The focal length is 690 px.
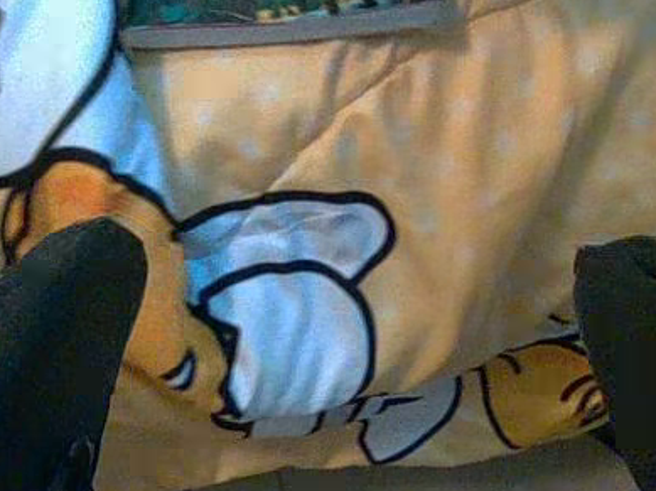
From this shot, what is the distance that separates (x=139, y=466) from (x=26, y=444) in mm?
439

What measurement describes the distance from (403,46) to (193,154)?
0.331ft

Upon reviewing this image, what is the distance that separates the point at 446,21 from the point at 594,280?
8.57 inches

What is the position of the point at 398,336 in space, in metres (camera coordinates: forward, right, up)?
(0.341, 0.034, -0.044)

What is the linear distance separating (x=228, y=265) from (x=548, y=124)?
0.155 meters

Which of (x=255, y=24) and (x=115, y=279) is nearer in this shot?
(x=115, y=279)

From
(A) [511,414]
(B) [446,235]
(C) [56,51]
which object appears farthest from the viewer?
(A) [511,414]

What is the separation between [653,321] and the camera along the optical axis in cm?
8.5

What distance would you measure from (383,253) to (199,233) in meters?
0.086

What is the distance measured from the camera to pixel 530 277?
1.174 feet

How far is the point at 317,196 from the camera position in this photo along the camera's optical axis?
1.009 ft

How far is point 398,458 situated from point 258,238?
0.327m

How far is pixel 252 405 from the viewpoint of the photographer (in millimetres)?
323

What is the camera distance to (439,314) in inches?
13.25

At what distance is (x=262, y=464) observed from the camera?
1.793 ft

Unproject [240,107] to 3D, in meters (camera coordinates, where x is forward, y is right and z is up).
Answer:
(0.288, -0.037, 0.058)

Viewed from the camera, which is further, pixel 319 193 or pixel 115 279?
pixel 319 193

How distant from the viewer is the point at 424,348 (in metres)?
0.346

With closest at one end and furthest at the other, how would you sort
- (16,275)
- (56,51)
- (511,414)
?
(16,275), (56,51), (511,414)

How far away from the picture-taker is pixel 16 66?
0.273 m

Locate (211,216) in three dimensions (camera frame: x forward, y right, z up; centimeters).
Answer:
(30.9, -5.2, 1.3)

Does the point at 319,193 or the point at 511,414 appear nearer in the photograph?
the point at 319,193

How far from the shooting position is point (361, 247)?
0.321 meters
